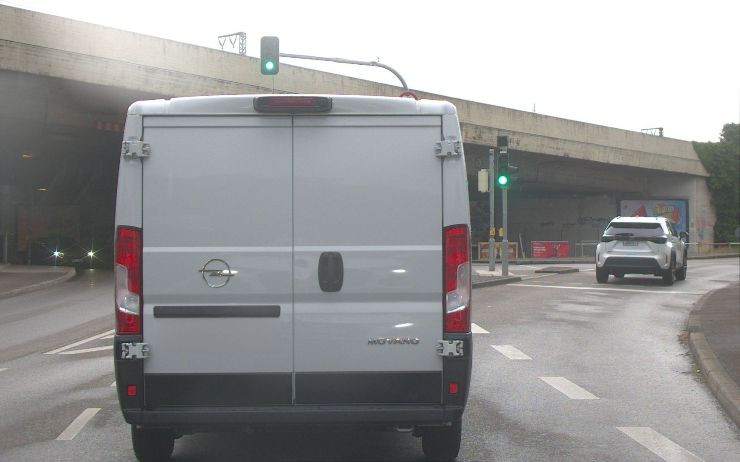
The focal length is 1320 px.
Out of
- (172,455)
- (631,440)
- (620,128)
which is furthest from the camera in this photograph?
(620,128)

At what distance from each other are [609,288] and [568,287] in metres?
0.93

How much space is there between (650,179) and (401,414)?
65947 millimetres

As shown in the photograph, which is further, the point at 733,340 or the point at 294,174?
the point at 733,340

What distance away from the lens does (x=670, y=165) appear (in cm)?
6771

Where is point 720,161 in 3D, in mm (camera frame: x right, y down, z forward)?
(19192, -3527, 71883)

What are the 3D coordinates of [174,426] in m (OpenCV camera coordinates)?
(-1.05, 1.07, 7.14)

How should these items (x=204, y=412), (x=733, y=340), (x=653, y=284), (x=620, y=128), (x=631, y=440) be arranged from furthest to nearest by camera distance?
(x=620, y=128) > (x=653, y=284) > (x=733, y=340) > (x=631, y=440) > (x=204, y=412)

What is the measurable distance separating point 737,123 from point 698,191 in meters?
5.59

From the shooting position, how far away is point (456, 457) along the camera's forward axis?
286 inches

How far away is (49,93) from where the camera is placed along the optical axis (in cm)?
3990

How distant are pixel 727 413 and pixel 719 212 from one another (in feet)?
211

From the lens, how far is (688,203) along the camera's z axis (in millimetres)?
71701

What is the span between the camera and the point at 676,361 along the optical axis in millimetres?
14238

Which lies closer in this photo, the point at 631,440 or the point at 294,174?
the point at 294,174

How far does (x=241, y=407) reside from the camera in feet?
23.7

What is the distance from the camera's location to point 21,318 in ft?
67.3

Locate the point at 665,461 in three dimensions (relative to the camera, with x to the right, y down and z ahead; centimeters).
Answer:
(190, 148, 839)

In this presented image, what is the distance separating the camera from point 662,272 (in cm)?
2983

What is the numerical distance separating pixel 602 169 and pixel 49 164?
27.4 metres

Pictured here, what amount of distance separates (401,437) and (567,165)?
58.1 m

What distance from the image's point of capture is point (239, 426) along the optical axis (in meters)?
7.15
